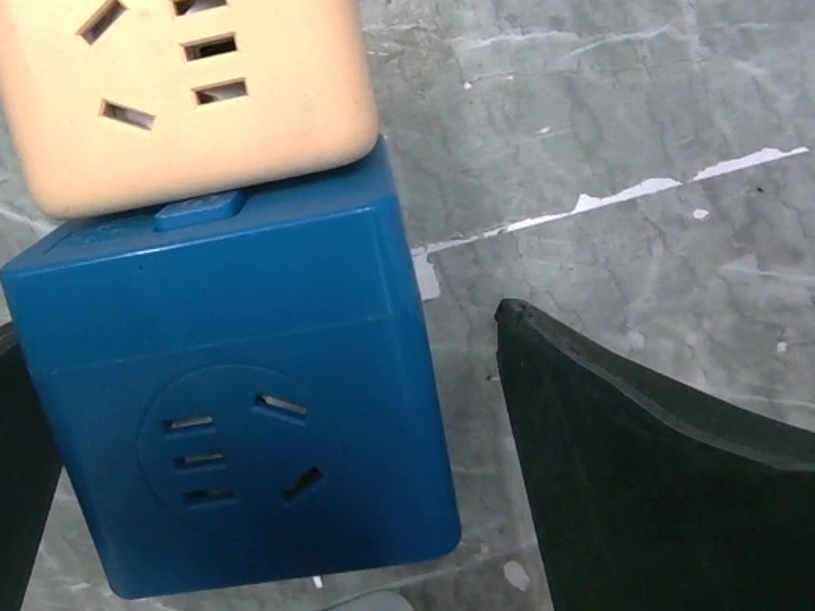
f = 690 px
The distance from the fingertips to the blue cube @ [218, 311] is 2.2 inches.
